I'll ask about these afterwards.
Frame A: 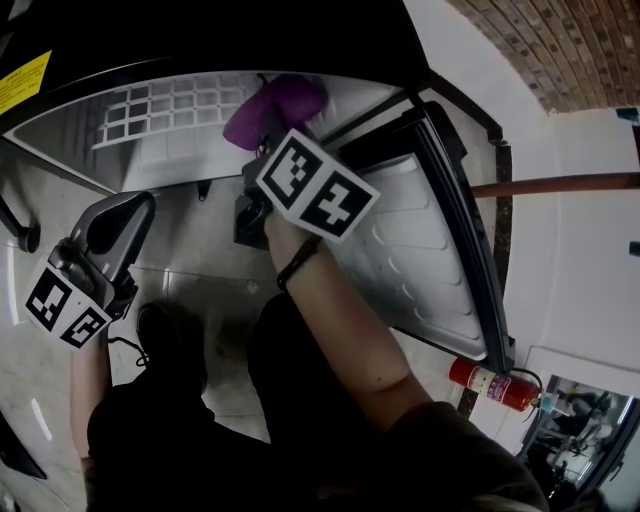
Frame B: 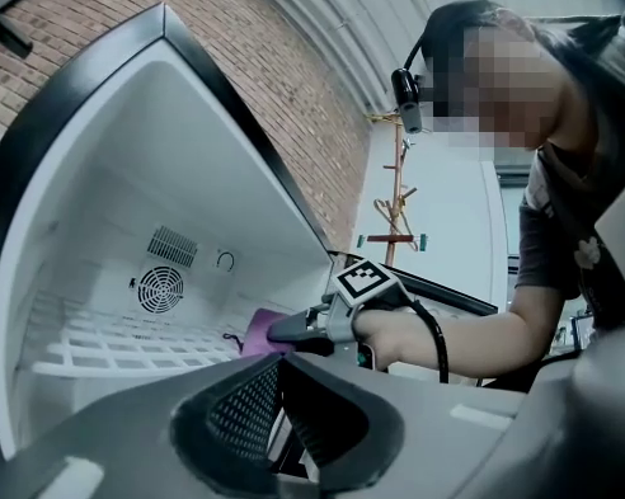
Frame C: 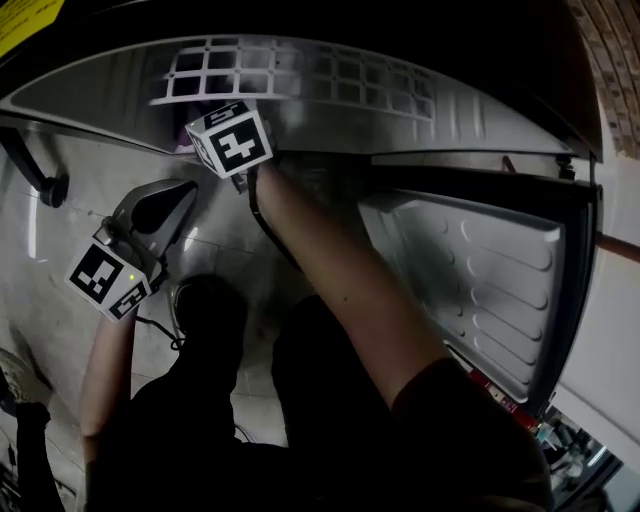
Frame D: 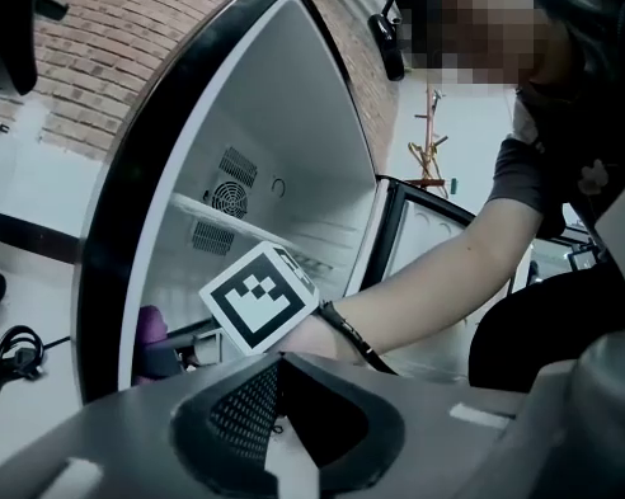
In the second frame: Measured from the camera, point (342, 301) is 22.2cm away.
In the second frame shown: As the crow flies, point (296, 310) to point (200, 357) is 19.4cm.
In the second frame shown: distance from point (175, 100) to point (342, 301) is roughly 24.1cm
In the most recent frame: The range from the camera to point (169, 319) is 27.0cm.
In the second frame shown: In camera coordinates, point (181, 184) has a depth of 19.9cm.
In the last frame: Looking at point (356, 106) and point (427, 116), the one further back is point (427, 116).
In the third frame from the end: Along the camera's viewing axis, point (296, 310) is 34.8cm out.
